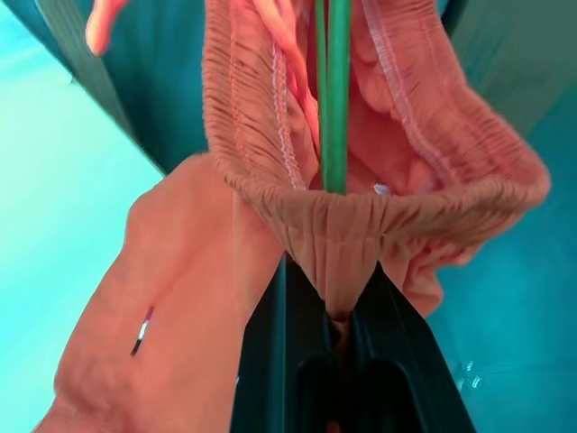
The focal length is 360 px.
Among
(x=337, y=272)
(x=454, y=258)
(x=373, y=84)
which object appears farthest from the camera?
(x=373, y=84)

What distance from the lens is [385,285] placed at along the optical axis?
65mm

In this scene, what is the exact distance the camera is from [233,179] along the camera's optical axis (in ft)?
0.233

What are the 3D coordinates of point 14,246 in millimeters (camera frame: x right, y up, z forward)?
(-240, -25, 309)

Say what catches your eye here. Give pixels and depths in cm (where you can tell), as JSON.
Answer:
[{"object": "wire hanger", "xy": [336, 89]}, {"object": "shorts", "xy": [297, 225], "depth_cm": 6.3}]

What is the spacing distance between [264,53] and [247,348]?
80 millimetres

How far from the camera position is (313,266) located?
0.065 meters

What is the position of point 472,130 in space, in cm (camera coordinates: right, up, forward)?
(5.4, 2.5, 10.2)

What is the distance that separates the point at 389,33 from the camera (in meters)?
0.116

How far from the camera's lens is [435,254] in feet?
0.274

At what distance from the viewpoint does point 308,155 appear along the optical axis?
10.3 cm

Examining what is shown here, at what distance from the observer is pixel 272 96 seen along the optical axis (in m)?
0.098

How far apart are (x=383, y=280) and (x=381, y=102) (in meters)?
0.075

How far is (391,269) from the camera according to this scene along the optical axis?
7.8 cm

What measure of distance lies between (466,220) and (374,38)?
76 mm

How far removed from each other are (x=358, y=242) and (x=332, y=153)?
0.023 metres

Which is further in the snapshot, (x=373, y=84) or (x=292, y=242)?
(x=373, y=84)
